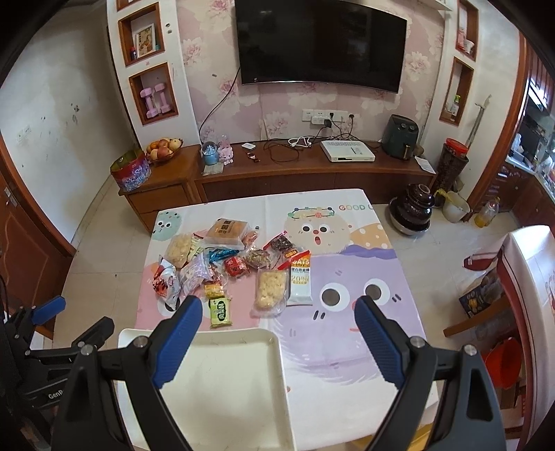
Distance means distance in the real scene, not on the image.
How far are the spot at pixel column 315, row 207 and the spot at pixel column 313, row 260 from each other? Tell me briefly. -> Approximately 173 millimeters.
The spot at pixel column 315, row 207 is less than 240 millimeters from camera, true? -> no
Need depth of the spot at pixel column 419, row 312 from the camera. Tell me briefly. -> Around 1002 millimeters.
